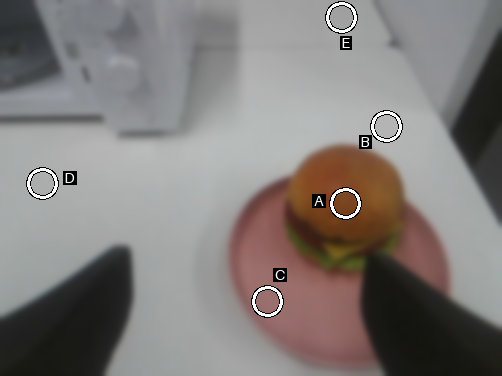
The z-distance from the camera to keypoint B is 0.525 metres.
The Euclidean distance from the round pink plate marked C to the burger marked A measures 0.114 metres.
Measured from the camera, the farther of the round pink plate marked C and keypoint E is keypoint E.
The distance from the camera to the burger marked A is 0.334 metres.
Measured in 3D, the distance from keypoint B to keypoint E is 0.316 metres.
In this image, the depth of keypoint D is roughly 0.469 metres.
